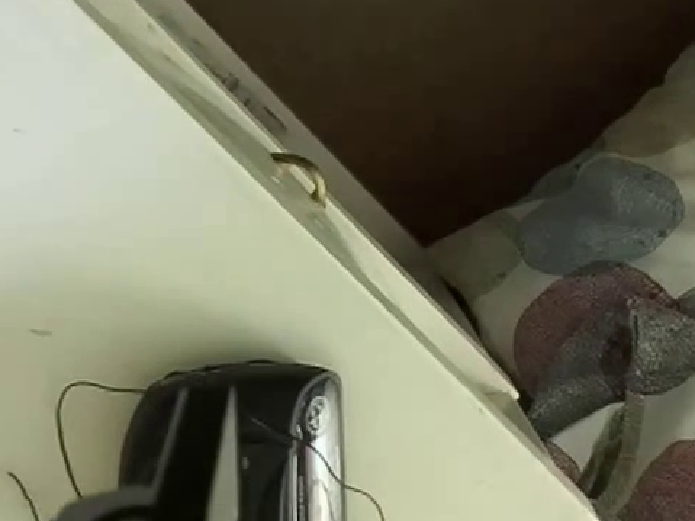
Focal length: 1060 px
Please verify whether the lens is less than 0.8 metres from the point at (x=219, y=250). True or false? True
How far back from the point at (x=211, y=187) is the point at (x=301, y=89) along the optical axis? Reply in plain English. The front-to-back separation from the point at (x=211, y=187) back to the point at (x=301, y=89) is 0.652 metres.
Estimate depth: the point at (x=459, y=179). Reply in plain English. The range from the camera to the point at (x=459, y=179) is 1.175 metres.
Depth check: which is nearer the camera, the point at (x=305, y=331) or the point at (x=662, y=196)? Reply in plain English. Of the point at (x=662, y=196) and the point at (x=305, y=331), the one nearer the lens is the point at (x=305, y=331).
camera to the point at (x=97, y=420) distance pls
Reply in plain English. Seen from the camera, the point at (x=97, y=420) lies at a depth of 0.522 metres.
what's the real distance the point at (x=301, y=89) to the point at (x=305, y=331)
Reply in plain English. Measured point to point, the point at (x=301, y=89) and the point at (x=305, y=331) are 0.670 metres apart.
